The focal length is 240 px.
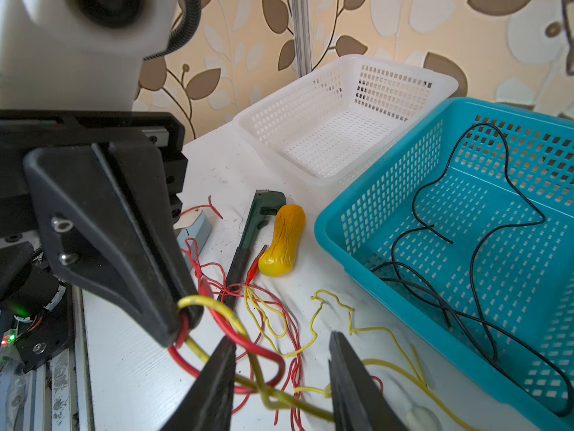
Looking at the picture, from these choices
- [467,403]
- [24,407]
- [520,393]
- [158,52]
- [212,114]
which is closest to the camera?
[158,52]

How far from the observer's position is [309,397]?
0.27 metres

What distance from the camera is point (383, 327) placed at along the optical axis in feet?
0.99

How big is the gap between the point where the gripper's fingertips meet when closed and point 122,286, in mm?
74

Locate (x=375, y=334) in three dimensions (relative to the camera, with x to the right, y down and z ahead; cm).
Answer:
(10.8, 13.5, 30.0)

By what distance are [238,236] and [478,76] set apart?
1.647 ft

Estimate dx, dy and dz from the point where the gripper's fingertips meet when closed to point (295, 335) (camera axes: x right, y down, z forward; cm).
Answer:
(1.4, 9.4, 21.6)

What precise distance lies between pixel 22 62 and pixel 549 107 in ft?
1.95

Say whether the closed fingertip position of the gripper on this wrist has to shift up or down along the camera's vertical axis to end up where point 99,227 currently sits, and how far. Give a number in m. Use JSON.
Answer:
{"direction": "up", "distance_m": 0.044}

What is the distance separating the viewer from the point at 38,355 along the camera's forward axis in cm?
32.8

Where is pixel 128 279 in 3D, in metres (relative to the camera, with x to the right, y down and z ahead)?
(-0.060, 0.023, 0.091)

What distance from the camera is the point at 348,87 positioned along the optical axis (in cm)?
57.8

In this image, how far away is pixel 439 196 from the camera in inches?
16.00

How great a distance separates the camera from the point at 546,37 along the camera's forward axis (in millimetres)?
344

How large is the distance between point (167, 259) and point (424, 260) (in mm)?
346

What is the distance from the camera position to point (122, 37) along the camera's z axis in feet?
0.25

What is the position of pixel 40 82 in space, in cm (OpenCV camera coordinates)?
(-9.2, -4.6, 8.7)

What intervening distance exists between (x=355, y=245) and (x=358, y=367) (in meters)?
0.29

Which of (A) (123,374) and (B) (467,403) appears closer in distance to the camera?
(B) (467,403)

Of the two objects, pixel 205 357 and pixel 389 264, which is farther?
pixel 389 264

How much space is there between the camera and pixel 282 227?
36.2 centimetres

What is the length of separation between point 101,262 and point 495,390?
25.8 cm

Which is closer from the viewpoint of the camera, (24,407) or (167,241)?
(167,241)

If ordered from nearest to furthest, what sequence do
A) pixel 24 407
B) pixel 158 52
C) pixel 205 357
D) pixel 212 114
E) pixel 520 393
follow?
pixel 158 52 → pixel 205 357 → pixel 520 393 → pixel 24 407 → pixel 212 114

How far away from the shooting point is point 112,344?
0.34 meters

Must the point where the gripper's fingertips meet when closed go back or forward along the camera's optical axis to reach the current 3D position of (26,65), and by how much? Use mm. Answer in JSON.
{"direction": "back", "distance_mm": 17}

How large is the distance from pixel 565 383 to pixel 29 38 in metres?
0.38
